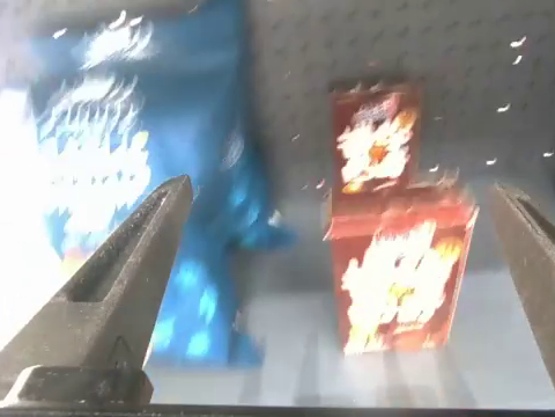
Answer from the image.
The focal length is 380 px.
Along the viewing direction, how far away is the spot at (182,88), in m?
Approximately 0.290 meters
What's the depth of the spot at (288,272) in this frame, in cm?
Approximately 39.8 centimeters
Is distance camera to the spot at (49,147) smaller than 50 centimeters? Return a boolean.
True
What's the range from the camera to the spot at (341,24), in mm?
Approximately 360 millimeters
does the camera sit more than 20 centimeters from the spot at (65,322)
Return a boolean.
False
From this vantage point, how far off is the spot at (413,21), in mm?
Approximately 359 millimeters
